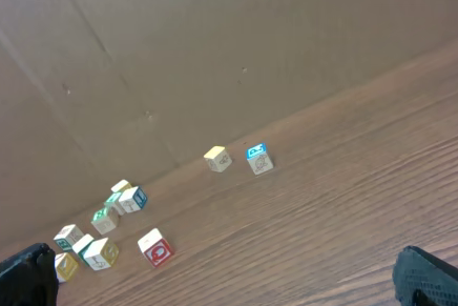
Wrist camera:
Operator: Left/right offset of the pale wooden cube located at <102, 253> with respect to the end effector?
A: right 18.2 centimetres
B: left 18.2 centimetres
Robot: B
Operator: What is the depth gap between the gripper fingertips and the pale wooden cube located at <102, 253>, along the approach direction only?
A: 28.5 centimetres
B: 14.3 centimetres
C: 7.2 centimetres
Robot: A
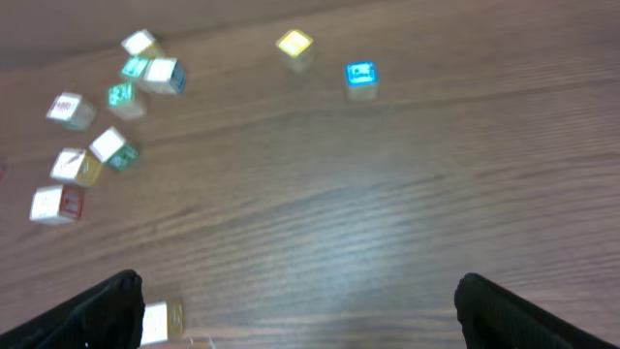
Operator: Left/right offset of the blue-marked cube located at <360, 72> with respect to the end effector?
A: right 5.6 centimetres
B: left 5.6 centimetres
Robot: A
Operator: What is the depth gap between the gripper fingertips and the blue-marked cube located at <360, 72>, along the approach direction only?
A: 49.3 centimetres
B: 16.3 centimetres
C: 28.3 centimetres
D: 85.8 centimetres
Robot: C
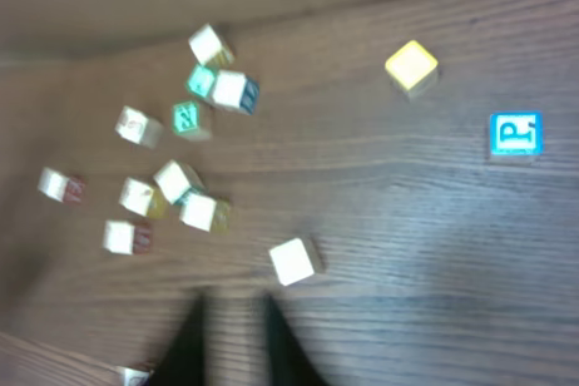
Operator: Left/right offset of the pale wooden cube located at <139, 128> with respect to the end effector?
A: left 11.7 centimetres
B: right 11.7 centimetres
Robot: A
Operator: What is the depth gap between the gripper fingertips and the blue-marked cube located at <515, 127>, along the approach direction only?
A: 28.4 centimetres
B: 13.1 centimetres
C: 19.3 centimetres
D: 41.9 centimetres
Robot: C
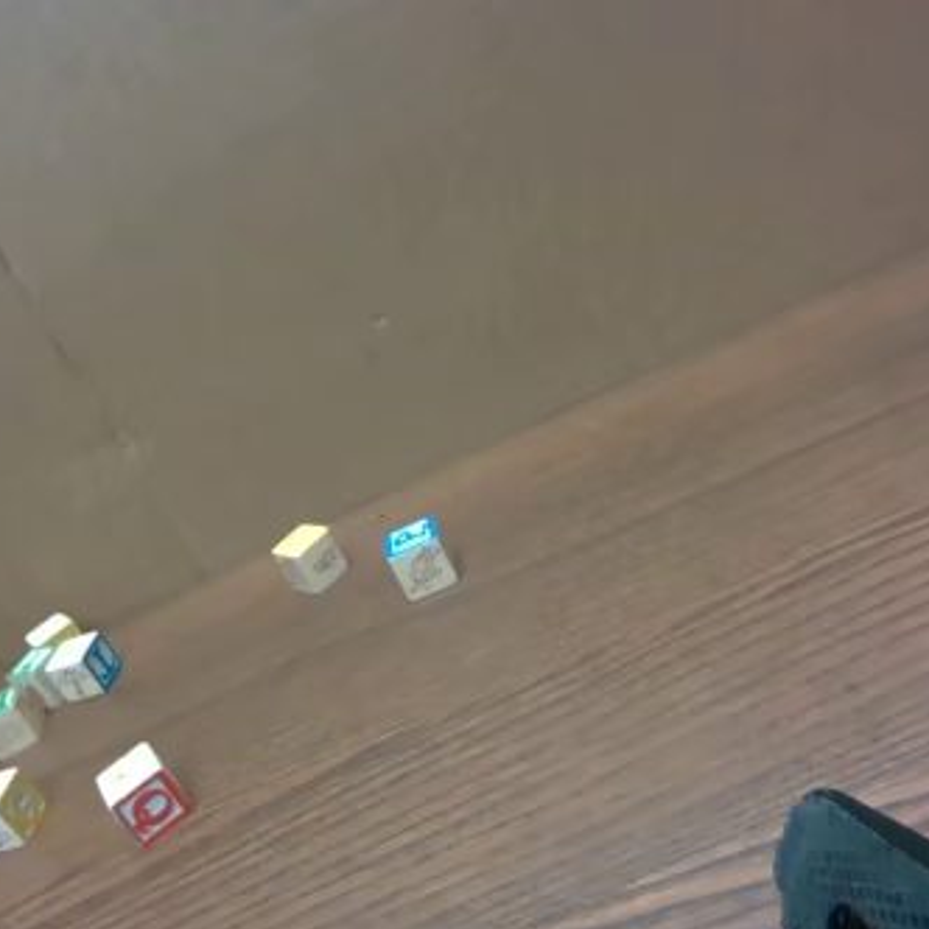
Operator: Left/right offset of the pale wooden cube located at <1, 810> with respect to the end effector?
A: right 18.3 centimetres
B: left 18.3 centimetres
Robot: B
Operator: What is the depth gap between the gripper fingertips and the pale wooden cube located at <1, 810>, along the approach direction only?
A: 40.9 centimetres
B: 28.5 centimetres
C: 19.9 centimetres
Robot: B
